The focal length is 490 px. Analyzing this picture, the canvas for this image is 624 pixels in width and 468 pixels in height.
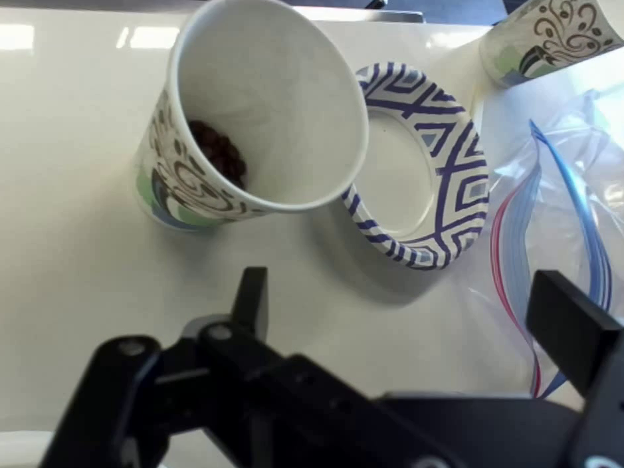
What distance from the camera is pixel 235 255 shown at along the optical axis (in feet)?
0.958

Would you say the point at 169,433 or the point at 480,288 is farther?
the point at 480,288

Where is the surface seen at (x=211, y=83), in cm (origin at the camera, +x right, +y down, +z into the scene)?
(-4.9, -7.4, 23.9)

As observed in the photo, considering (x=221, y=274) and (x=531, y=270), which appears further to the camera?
(x=531, y=270)

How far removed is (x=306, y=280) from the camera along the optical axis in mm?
316

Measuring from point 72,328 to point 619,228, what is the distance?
0.379m

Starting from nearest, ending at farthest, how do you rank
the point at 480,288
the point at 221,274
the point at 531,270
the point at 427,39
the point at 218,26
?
1. the point at 218,26
2. the point at 221,274
3. the point at 531,270
4. the point at 480,288
5. the point at 427,39

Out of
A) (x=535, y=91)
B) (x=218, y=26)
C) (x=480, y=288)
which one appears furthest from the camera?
(x=535, y=91)

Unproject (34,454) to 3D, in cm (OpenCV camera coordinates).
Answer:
(-11.7, 9.3, 20.4)

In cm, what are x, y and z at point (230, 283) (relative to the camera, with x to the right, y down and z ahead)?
(-4.8, 2.9, 28.7)

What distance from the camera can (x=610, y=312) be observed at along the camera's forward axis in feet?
1.124

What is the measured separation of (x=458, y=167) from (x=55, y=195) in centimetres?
29.0

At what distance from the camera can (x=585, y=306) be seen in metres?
0.131

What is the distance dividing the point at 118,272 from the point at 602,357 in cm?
21.8

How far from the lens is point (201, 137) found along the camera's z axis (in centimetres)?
27.4

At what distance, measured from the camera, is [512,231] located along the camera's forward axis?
358mm

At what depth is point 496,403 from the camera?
3.72 inches

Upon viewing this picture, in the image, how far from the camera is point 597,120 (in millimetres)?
465

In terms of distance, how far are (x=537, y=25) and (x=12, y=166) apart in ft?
1.374

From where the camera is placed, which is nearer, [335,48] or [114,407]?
[114,407]

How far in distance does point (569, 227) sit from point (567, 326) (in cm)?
25.2

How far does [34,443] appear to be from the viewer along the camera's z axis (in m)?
0.205

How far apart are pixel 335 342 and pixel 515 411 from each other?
234 millimetres
